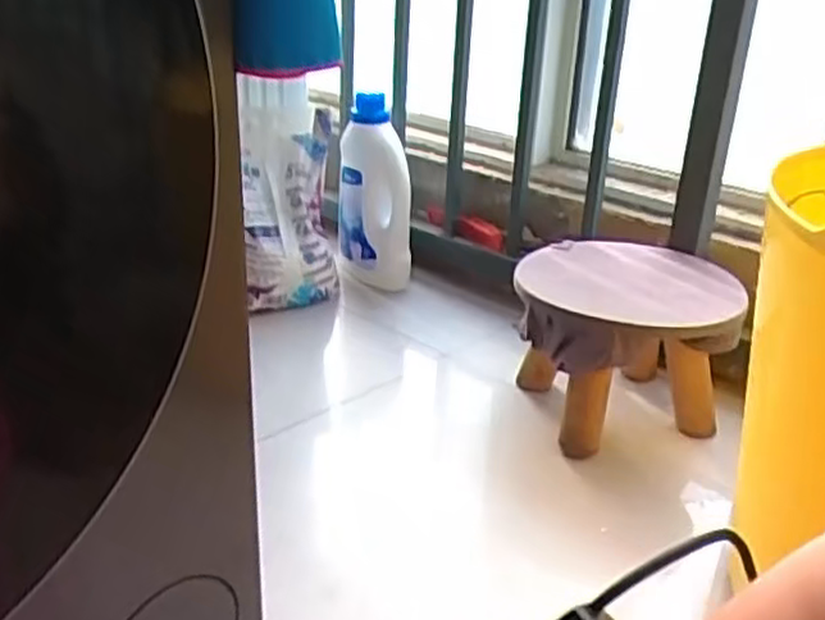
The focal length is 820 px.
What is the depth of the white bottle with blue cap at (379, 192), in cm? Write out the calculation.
Opposite edges: (374, 91), (374, 288)
Actual span ≈ 31.7 cm
Span in the image = 288 − 91 = 197 px
Depth = focal length × actual span ÷ span in the image = 820 × 31.7 ÷ 197 = 131.9 cm
